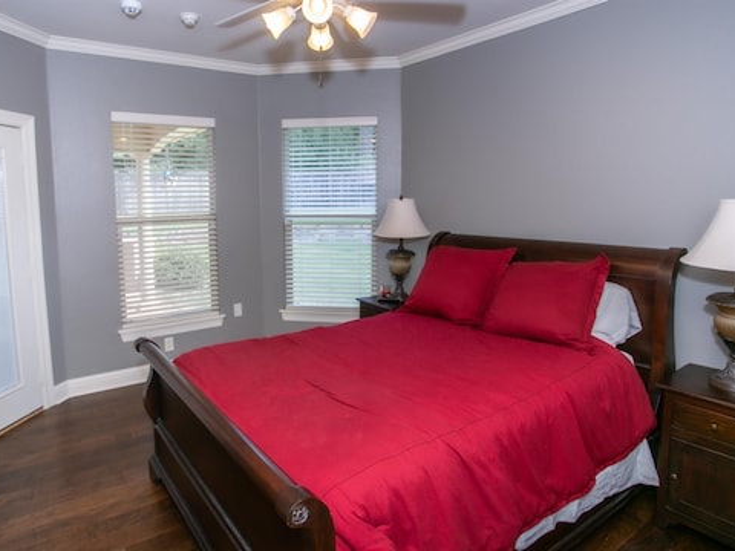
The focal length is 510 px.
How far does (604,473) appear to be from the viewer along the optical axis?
2.31 metres

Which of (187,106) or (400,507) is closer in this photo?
(400,507)

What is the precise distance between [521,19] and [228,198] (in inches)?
103

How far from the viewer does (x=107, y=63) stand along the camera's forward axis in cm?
365

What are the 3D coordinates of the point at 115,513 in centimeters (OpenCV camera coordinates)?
(-124, 117, 240)

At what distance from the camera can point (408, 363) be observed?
2.43 m

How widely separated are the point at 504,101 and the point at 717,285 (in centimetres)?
173

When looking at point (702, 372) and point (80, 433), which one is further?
point (80, 433)

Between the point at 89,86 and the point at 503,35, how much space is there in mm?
2993

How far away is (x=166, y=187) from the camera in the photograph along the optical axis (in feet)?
13.2

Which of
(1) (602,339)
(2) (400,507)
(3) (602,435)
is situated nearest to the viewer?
(2) (400,507)

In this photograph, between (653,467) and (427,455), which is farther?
(653,467)

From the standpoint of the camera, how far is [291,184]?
4501mm

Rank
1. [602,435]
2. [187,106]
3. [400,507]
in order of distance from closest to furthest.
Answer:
[400,507] → [602,435] → [187,106]

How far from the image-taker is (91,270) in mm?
3747

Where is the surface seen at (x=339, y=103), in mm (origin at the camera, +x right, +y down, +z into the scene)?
(-251, -1479, 4338)

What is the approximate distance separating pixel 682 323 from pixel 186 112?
147 inches

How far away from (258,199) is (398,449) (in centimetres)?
335

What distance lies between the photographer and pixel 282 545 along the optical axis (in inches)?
57.5

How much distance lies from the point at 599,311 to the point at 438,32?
86.6 inches

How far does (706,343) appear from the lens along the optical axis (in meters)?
2.76

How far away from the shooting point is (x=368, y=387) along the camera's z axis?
211cm

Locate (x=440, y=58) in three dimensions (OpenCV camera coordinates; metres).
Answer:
(0.55, -1.67, 3.97)
